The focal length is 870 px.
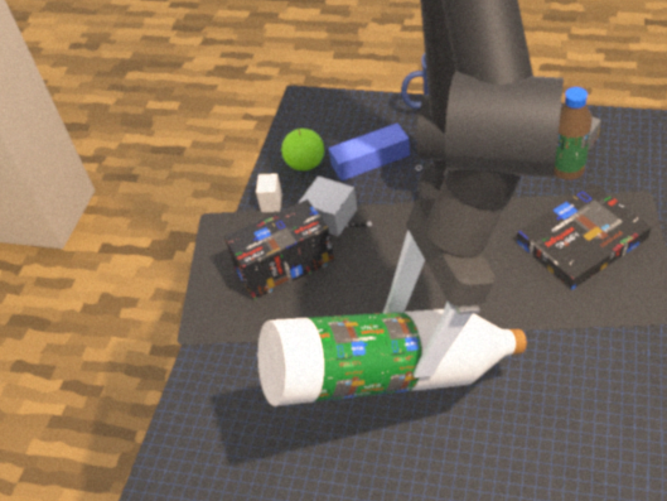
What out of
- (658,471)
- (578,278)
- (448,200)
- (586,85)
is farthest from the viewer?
(586,85)

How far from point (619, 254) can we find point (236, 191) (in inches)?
62.53

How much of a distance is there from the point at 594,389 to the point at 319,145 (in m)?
0.56

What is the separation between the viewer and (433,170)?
1295mm

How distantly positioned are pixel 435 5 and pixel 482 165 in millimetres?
294

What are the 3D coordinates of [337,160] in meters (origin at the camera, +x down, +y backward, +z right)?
(-0.137, -1.333, 0.006)

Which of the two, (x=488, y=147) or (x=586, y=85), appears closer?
(x=488, y=147)

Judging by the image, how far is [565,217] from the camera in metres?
1.22

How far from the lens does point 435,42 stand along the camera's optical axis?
3.362 feet

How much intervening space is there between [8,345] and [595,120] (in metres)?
1.67

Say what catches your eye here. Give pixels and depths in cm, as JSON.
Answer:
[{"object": "bottle", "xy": [371, 355], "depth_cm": 89.8}, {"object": "box", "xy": [280, 249], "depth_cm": 117.6}, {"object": "block", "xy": [269, 193], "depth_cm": 129.8}]

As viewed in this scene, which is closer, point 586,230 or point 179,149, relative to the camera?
point 586,230

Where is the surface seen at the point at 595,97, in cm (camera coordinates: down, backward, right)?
(-48.0, -268.8, 82.3)

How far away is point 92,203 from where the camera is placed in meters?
2.64

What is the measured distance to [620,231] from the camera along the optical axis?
1187 mm

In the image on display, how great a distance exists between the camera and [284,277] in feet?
3.99

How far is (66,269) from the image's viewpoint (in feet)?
8.13

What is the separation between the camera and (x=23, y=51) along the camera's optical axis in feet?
7.44
